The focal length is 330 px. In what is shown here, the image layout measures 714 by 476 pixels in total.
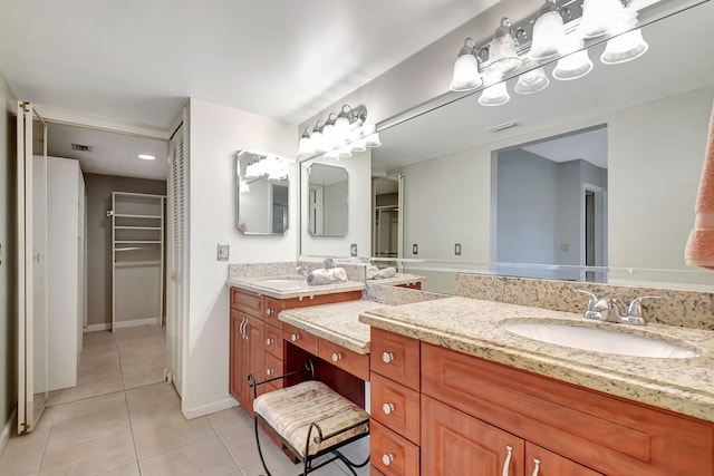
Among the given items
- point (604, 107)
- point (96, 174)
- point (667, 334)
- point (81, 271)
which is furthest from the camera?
point (96, 174)

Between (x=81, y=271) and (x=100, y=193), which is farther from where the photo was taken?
(x=100, y=193)

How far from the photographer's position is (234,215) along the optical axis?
8.08 feet

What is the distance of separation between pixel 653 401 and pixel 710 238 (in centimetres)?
36

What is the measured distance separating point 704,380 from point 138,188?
223 inches

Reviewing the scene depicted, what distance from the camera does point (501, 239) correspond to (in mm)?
1488

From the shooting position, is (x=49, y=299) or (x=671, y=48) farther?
(x=49, y=299)

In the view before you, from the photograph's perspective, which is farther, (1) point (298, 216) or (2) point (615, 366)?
(1) point (298, 216)

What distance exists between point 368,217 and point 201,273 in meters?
1.23

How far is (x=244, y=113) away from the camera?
8.22 ft

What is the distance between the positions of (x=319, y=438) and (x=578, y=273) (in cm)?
112

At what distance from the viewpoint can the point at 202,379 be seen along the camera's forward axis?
7.60ft

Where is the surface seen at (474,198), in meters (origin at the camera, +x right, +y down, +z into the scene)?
(0.58, -0.19, 1.62)

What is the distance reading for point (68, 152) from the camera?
3445 mm

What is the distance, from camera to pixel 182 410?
7.62ft

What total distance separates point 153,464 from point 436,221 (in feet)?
6.62

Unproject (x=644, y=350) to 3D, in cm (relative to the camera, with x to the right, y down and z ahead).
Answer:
(82, 32, 94)

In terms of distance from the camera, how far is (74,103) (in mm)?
2303

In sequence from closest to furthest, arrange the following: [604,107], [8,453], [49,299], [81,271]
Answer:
[604,107]
[8,453]
[49,299]
[81,271]

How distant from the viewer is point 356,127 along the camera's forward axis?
218cm

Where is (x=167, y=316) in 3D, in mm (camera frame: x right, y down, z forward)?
(-1713, 707, 2988)

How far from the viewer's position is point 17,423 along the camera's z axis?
6.98ft

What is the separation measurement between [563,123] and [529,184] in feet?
0.87
